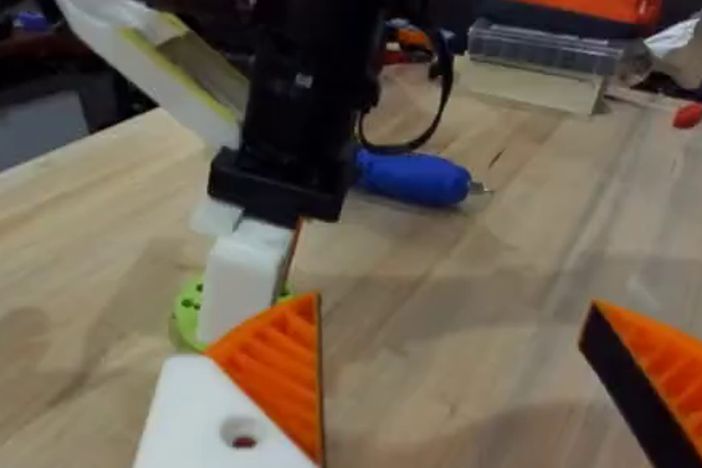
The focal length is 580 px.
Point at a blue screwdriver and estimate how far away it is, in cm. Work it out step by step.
Pixel: (420, 180)
Edges: (418, 204), (422, 154)
Apparent size = √((422 − 418)² + (204 − 154)²) = 50 px
Actual size ≈ 4.7 cm
Depth = focal length × actual size / apparent size = 580 × 4.7 / 50 = 54.5 cm
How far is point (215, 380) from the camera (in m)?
0.160
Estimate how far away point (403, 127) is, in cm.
72.8
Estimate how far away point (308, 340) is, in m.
0.177
